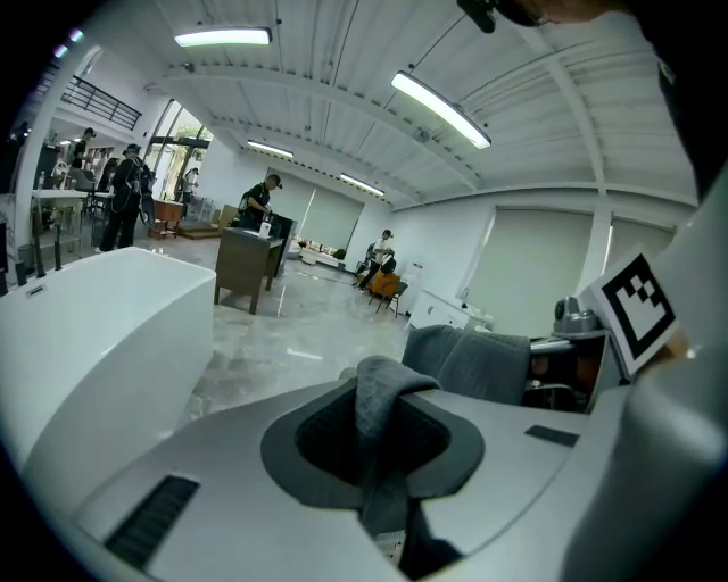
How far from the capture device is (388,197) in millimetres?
4572

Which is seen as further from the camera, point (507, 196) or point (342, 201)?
point (342, 201)

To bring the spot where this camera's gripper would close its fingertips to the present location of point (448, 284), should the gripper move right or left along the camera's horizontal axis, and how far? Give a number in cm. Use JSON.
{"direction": "right", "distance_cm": 142.0}

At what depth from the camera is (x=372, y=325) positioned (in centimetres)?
248.3

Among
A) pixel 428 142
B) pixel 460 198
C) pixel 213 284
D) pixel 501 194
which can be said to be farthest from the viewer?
pixel 460 198

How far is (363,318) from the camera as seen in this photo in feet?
8.588

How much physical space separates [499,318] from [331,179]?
16.683 feet

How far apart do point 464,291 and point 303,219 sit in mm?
4459

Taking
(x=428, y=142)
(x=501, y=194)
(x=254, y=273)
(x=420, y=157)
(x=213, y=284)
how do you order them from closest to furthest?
(x=213, y=284), (x=254, y=273), (x=428, y=142), (x=501, y=194), (x=420, y=157)

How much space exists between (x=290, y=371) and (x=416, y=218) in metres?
4.408

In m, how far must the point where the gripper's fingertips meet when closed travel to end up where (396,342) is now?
2.244

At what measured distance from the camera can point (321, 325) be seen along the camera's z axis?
1.900m

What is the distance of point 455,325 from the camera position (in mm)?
2028

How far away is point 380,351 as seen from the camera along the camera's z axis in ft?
6.109

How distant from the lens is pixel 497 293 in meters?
2.179

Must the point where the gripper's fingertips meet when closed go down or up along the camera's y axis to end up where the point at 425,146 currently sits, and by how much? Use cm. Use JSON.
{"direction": "up", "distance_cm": 214.7}

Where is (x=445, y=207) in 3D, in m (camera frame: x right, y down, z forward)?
(1.689, -1.882, 3.384)

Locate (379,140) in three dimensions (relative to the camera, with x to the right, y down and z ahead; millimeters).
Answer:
(190, -2663, 2425)

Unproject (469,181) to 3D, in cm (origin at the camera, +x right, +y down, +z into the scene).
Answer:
(165.4, -183.7, 230.7)

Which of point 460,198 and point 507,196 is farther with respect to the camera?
point 460,198

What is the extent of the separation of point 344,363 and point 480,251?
2695mm

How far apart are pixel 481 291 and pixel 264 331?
290.1cm

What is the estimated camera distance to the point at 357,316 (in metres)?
2.609

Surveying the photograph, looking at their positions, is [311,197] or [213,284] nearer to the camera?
[213,284]

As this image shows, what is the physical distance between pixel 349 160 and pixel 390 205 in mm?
1964

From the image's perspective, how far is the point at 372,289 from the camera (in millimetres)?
4050

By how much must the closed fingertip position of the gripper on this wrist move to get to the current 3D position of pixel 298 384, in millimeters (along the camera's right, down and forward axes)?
(-470, 557, 908)
